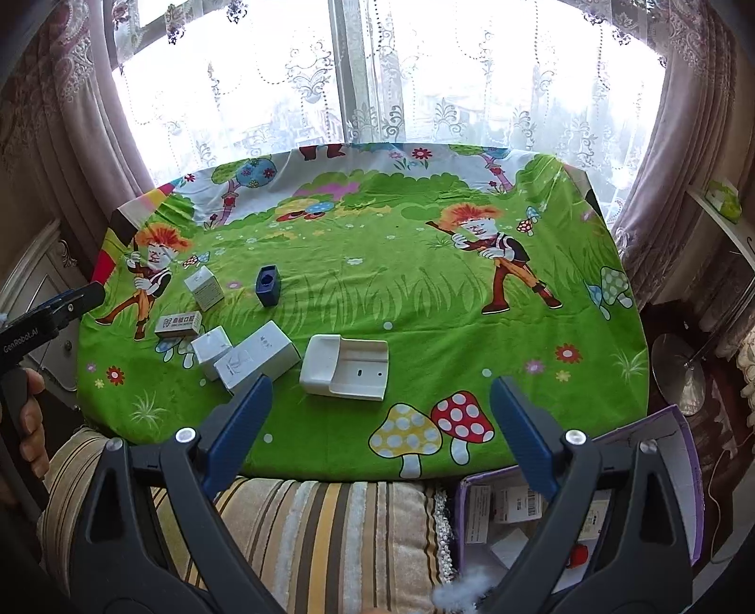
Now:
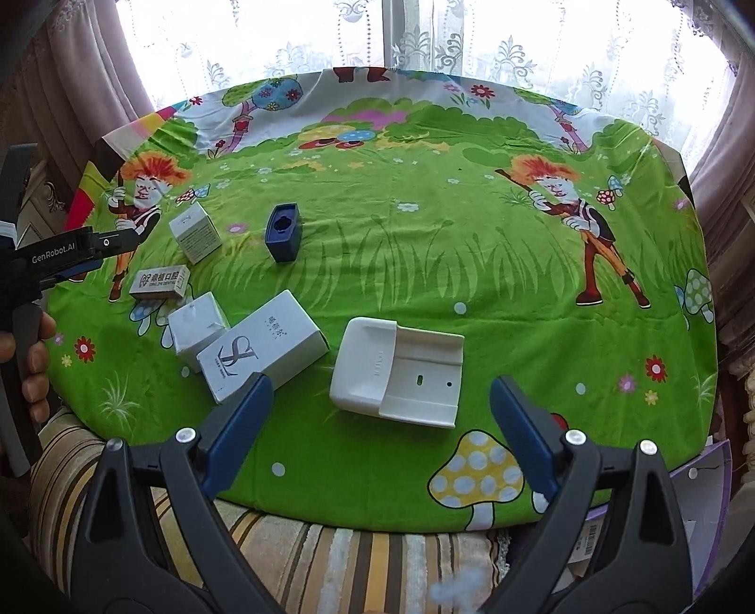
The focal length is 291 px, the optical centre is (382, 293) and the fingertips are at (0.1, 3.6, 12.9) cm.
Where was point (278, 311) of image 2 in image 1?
[265, 333]
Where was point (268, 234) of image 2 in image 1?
[257, 288]
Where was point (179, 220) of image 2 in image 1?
[192, 278]
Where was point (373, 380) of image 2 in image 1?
[324, 370]
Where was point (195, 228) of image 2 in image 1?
[204, 285]
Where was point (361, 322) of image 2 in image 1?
[318, 337]
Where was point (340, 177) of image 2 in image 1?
[307, 243]
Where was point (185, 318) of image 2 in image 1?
[202, 343]
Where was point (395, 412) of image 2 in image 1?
[341, 391]
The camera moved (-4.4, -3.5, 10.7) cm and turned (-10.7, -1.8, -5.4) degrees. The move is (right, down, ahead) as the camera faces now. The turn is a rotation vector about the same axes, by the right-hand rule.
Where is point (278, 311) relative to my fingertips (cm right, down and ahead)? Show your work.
Same point in image 1: (265, 333)
Lens distortion: small
Corrected for the turn = (265, 333) rotated by (10.7, 1.8, 5.4) degrees = (275, 268)
Parallax in y = 268 - 311 = -43 px
Pixels from centre = 268 - 293 = -25 px
Depth = (focal length * move down - pixels from centre * move ahead) / parallax = (291 * (-3.5) - (-25) * 10.7) / (-43) = (-1018.5 - (-267.5)) / (-43) = -751 / (-43) = 17.5 cm
Right of the camera ≈ -6.5 cm
Down from the camera ≈ 1.2 cm
Offset = (right, down, depth) - fingertips = (-6.5, 1.2, 17.5) - (0.1, 3.6, 12.9) = (-6.6, -2.4, 4.6) cm
Between the fingers? no
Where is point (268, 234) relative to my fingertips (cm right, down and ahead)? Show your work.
Same point in image 1: (257, 288)
Lens distortion: too large to triangulate
Depth ≈ 23.9 cm
Right of the camera ≈ -10.0 cm
Down from the camera ≈ -5.1 cm
Offset = (right, down, depth) - fingertips = (-10.0, -5.1, 23.9) - (0.1, 3.6, 12.9) = (-10.1, -8.7, 11.0) cm
Between the fingers? no
